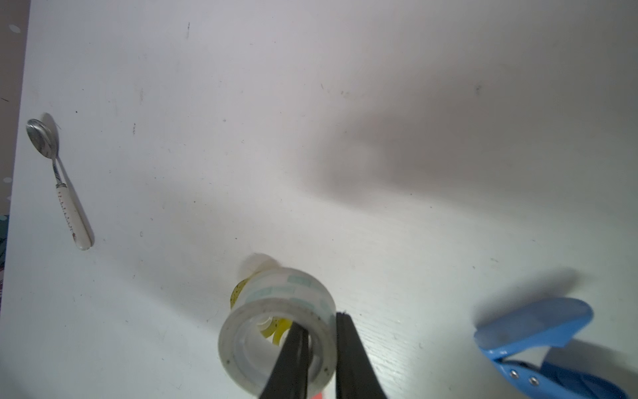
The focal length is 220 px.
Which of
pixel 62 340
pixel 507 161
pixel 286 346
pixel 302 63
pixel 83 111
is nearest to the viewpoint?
pixel 286 346

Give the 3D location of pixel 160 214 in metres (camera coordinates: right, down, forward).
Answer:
(-0.165, 0.017, 0.233)

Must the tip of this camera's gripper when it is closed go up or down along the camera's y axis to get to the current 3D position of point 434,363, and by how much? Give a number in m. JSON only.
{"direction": "down", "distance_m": 0.059}

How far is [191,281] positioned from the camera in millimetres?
223

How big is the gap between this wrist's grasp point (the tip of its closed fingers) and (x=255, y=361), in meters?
0.033

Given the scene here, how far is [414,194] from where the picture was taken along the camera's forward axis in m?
0.160

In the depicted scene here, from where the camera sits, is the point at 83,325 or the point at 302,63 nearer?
the point at 302,63

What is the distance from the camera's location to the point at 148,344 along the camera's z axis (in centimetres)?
24.4

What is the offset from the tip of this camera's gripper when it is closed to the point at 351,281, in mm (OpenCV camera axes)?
(25, 11, 80)

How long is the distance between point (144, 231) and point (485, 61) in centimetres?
33.3

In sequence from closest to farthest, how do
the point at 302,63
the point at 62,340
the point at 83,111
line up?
1. the point at 302,63
2. the point at 83,111
3. the point at 62,340

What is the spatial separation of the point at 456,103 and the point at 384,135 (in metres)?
0.050

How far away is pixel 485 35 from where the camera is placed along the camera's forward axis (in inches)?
5.70

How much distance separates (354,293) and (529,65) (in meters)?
0.182

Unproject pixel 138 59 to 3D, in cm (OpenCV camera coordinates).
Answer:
(-19.2, -13.7, 23.8)

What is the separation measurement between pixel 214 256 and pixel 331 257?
115 mm

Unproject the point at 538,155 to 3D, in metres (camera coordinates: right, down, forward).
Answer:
(0.136, -0.024, 0.138)

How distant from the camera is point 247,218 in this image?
0.660 feet

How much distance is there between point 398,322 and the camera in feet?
0.542

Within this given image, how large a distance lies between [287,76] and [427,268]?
176mm

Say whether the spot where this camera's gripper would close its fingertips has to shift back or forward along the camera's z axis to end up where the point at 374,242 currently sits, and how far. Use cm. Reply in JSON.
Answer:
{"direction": "forward", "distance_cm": 7.3}

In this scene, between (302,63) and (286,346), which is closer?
(286,346)

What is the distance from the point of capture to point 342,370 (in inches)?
2.65

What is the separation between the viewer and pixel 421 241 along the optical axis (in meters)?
0.159

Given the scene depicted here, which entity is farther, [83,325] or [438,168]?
[83,325]

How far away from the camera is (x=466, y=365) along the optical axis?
0.502 feet
